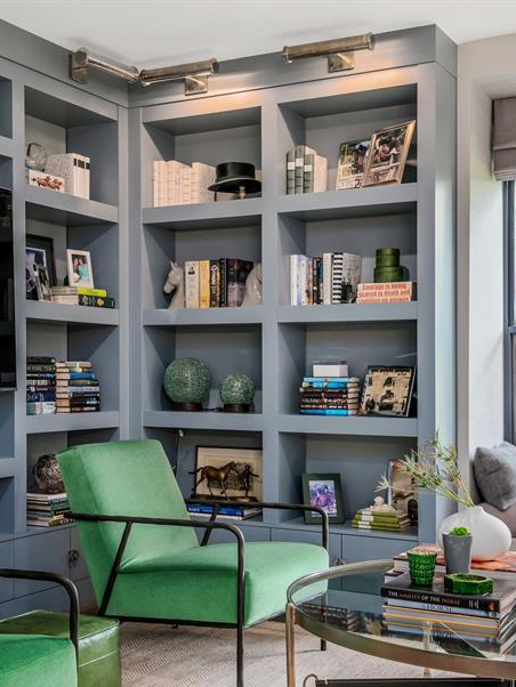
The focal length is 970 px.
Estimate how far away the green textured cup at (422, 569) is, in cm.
254.0
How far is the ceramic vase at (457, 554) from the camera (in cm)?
267.1
